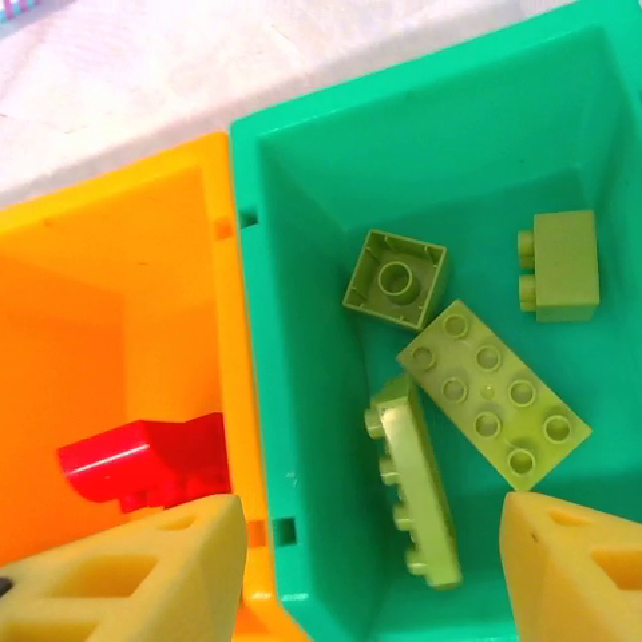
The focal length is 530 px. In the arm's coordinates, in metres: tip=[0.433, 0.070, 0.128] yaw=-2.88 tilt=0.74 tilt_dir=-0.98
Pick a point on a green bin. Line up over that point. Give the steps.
Green bin: at (436, 100)
Spot straight below the gripper: (437, 491)
Gap right in the picture ≈ 0.009 m
Gap up in the picture ≈ 0.111 m
Picture right, in the arm's axes = (cos(yaw), sin(yaw)) = (cos(-2.88), sin(-2.88)) = (-0.966, -0.259)
Picture up, in the arm's axes = (-sin(yaw), cos(yaw)) = (0.259, -0.966)
Move = gap right × picture right + gap up × picture up = 0.009 × (-0.966, -0.259) + 0.111 × (0.259, -0.966) = (0.020, -0.110) m
Target = tip + move = (0.433, 0.070) + (0.020, -0.110) = (0.453, -0.040) m
Distance to move = √(0.020² + (-0.110)²) = 0.112 m
Lined up to begin with (within 0.02 m)? 0.112 ≥ 0.02, so no
